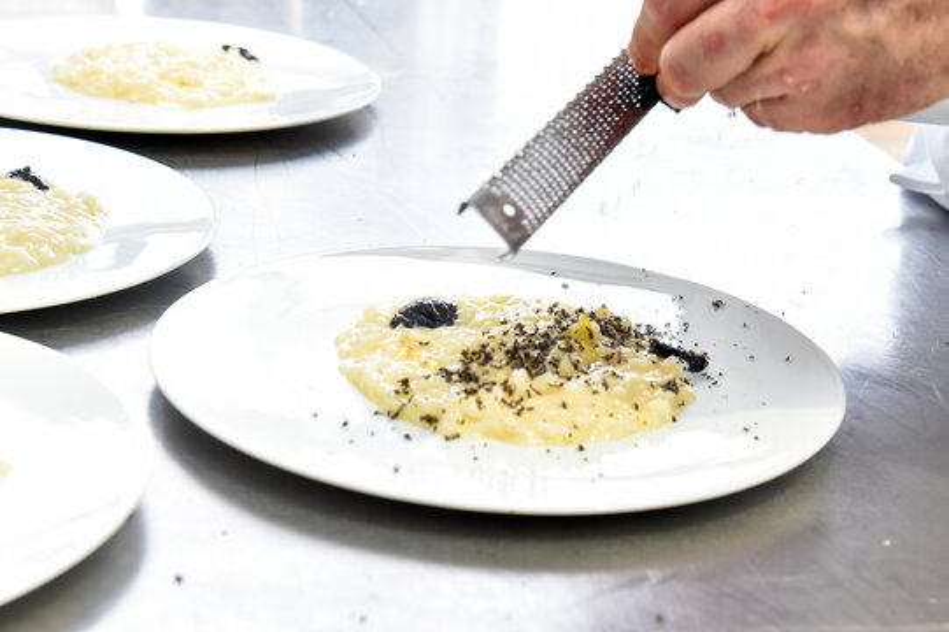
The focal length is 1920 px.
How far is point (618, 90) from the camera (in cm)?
83.4
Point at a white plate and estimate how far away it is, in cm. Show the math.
Pixel: (304, 395)
Edge pixels: (151, 359), (841, 416)
Apparent size = √((841 − 151)² + (416 − 359)²) = 692 px
True size ≈ 28.8 cm
Distance = focal length × true size ÷ apparent size = 1920 × 28.8 ÷ 692 = 79.9 cm
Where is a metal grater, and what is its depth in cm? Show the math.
Pixel: (563, 153)
Edge pixels: (492, 225), (641, 76)
Apparent size = √((641 − 492)² + (225 − 76)²) = 211 px
True size ≈ 8.8 cm
Distance = focal length × true size ÷ apparent size = 1920 × 8.8 ÷ 211 = 80.1 cm
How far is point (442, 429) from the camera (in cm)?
77.0
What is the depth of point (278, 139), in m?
1.172
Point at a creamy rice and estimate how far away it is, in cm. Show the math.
Pixel: (165, 74)
Edge pixels: (53, 69), (271, 83)
Apparent size = √((271 − 53)² + (83 − 69)²) = 218 px
True size ≈ 13.5 cm
Distance = focal length × true size ÷ apparent size = 1920 × 13.5 ÷ 218 = 118.9 cm
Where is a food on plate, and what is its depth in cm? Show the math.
Pixel: (518, 369)
Edge pixels: (339, 355), (690, 387)
Apparent size = √((690 − 339)² + (387 − 355)²) = 352 px
True size ≈ 15.1 cm
Distance = focal length × true size ÷ apparent size = 1920 × 15.1 ÷ 352 = 82.4 cm
